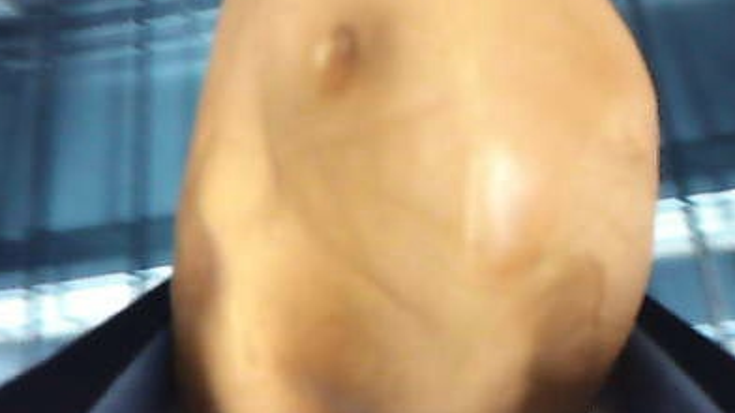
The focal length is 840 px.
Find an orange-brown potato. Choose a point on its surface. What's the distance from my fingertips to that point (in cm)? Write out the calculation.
Where the fingertips would meet: pixel (403, 280), depth ≈ 13.4 cm
Orange-brown potato: pixel (420, 190), depth ≈ 7.4 cm
Forward = object depth - fingertip depth = 7.4 - 13.4 = -6.0 cm
Right of the fingertips ≈ 0.2 cm
Down from the fingertips ≈ -2.0 cm
Total distance = sqrt(forward^2 + right^2 + down^2) = sqrt((-6.0)^2 + 0.2^2 + (-2.0)^2) = 6.3 cm
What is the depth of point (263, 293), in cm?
7.9
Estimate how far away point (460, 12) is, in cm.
7.5
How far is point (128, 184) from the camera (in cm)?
22.4
